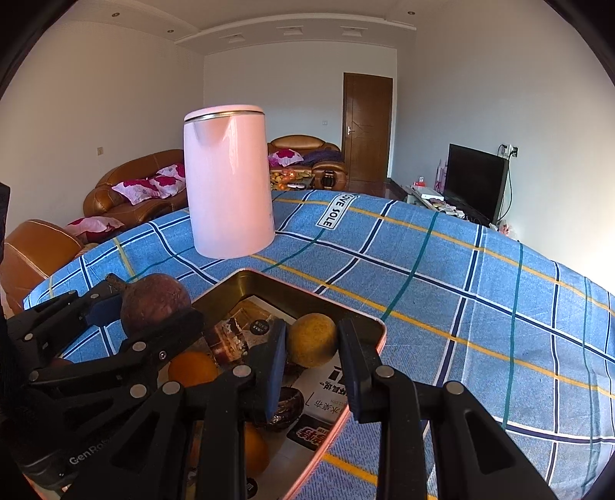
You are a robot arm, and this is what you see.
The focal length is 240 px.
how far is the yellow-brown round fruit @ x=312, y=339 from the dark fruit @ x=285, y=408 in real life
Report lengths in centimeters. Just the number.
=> 5.8
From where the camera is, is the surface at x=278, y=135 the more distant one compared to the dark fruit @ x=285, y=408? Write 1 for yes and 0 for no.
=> 1
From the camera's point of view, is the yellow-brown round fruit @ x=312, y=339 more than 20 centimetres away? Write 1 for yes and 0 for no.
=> 0
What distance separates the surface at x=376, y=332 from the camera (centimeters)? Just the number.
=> 16.9
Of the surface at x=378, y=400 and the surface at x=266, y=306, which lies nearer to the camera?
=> surface at x=378, y=400
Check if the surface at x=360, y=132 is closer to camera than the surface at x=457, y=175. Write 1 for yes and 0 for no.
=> 0
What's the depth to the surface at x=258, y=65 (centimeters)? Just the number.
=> 298.2
